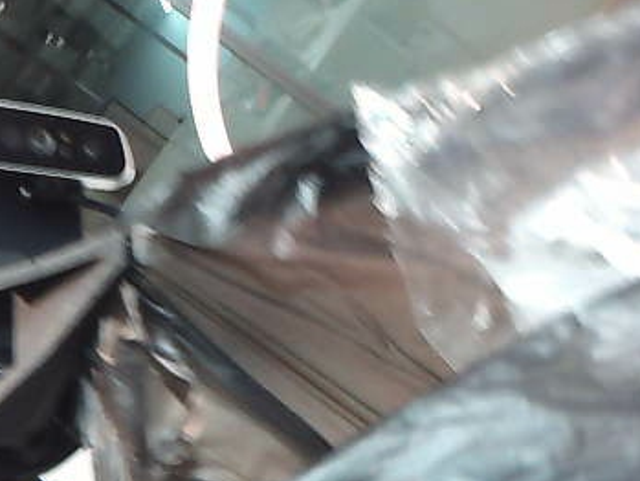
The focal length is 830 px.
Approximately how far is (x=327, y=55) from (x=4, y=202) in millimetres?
2590

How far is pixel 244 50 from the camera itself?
278.1 centimetres

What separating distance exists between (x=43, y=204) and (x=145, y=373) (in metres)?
0.116

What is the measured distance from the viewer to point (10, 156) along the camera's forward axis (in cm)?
30.1

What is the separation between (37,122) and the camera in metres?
0.311

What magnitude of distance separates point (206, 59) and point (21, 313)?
0.665 ft

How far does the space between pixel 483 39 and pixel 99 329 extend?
2.782m

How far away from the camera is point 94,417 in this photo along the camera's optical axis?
0.223 metres

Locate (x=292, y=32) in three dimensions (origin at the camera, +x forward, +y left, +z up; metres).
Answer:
(2.794, 0.092, 0.706)

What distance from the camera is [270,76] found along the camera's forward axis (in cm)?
279.0

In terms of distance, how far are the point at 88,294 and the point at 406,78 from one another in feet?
8.863

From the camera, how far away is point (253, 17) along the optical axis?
278.9 centimetres

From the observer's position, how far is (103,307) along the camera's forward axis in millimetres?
228

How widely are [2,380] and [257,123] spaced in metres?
2.619

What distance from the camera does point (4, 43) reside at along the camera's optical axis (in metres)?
3.150

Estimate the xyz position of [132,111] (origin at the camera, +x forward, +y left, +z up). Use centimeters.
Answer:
(317.7, 72.6, 50.2)

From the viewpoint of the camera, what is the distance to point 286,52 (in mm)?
2801

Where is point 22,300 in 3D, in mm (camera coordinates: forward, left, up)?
(257, 93, -19)
